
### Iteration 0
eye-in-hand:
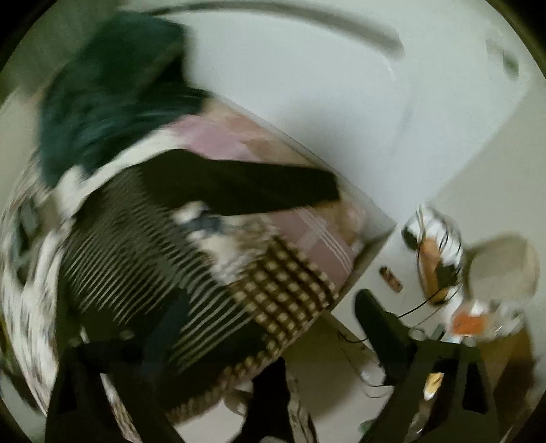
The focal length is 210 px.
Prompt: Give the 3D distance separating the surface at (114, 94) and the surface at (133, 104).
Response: ~0.131m.

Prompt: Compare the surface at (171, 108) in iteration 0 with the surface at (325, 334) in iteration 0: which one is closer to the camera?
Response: The surface at (171, 108) in iteration 0.

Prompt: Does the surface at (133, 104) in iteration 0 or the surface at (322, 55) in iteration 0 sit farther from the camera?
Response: The surface at (133, 104) in iteration 0.


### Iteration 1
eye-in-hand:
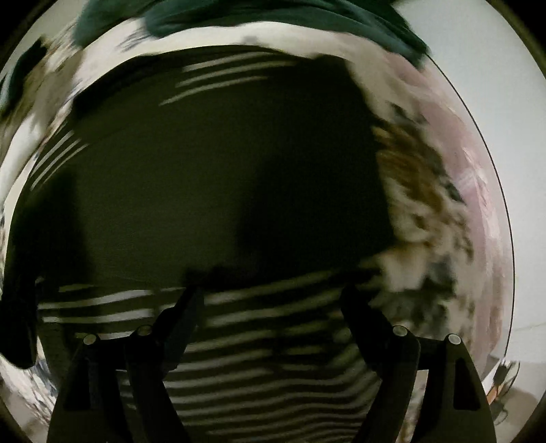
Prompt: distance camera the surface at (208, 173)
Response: ~0.139m.

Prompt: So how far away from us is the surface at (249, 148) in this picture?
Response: ~0.143m.

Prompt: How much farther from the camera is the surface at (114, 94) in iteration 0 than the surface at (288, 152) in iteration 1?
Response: 0.333m.

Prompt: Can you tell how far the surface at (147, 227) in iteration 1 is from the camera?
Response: ~0.131m.

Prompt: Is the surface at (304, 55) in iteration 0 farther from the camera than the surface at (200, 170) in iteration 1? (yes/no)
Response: Yes.

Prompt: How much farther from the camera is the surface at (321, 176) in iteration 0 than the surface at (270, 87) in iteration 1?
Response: 0.304m.

